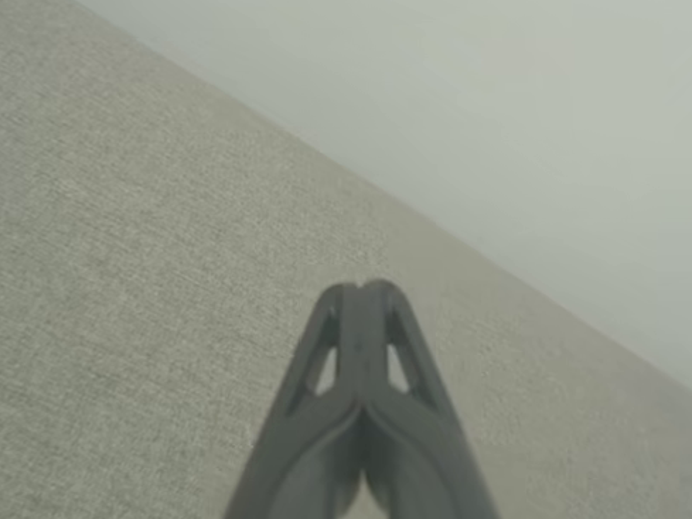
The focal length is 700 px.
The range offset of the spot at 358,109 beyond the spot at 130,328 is 38 centimetres.
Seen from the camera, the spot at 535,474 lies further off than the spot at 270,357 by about 5 centimetres.
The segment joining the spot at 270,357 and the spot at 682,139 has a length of 52 centimetres.
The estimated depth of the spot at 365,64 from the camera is 61 centimetres.
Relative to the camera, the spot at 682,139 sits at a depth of 63 centimetres.
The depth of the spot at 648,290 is 73 centimetres.
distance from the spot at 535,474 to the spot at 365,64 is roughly 40 centimetres
